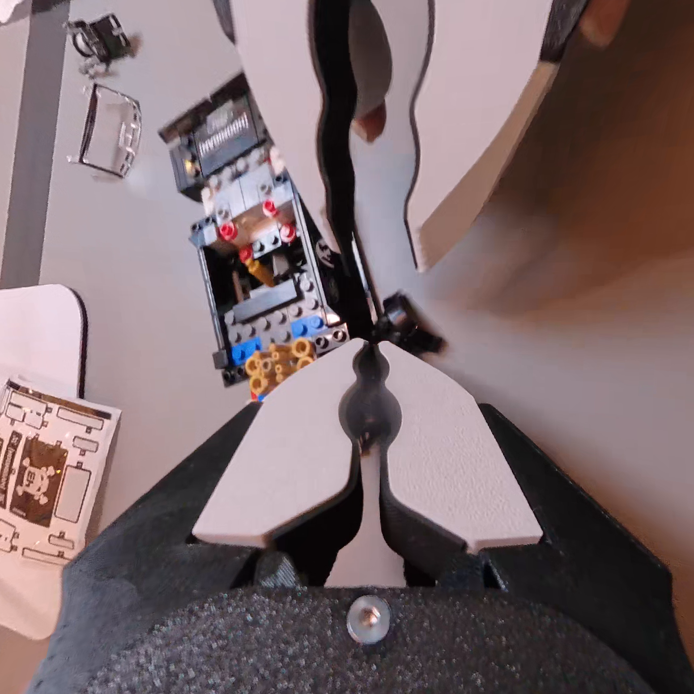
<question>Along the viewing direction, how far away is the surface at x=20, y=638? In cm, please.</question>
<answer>24.6</answer>
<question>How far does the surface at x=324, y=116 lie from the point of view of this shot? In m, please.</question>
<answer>0.095</answer>
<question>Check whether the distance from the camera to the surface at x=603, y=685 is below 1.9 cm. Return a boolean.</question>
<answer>false</answer>
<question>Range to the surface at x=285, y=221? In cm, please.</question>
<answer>16.2</answer>
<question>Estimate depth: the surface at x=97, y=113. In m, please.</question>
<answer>0.260</answer>
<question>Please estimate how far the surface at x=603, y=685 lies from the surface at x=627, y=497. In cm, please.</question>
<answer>10.1</answer>
